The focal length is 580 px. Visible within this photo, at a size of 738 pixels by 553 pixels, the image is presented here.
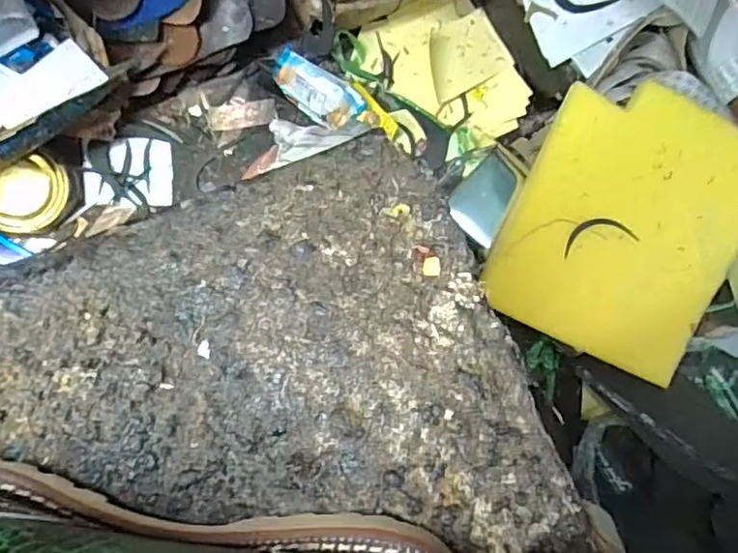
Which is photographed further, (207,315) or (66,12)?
(66,12)

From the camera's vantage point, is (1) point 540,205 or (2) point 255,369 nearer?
(2) point 255,369

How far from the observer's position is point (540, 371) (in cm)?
77.5

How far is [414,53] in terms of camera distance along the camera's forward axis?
0.725 meters

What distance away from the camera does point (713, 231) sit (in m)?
0.595

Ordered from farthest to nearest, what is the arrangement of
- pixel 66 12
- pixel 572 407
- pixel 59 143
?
pixel 572 407 > pixel 59 143 > pixel 66 12

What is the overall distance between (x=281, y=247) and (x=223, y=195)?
4.1 cm

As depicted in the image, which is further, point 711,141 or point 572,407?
point 572,407

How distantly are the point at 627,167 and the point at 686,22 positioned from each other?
156 millimetres

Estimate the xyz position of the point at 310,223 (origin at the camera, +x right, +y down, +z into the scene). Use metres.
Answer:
(-0.029, -0.026, 0.289)

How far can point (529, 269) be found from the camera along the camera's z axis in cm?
59.5

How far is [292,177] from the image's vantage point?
296mm

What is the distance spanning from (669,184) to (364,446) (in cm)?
48.5

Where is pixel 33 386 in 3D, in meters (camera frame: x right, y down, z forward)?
(-0.152, 0.050, 0.265)

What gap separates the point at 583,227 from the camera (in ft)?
1.959

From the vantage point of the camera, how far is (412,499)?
257 mm

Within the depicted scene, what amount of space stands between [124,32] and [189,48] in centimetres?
6.5

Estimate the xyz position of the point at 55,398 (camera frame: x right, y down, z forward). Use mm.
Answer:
(-141, 55, 263)

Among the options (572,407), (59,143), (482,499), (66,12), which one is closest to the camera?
(482,499)

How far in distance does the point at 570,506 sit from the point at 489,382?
0.063 m

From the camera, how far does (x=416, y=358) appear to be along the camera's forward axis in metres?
0.274

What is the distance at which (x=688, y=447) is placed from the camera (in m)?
0.681

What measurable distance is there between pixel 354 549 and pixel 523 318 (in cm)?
42.1
